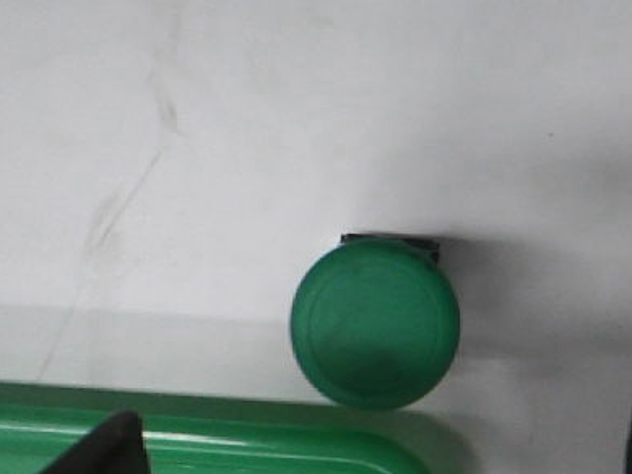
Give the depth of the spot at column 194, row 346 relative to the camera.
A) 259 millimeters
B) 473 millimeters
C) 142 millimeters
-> A
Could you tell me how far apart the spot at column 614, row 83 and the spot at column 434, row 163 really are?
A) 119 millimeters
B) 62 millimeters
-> B
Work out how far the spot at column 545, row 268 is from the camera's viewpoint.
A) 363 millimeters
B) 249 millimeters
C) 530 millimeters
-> B
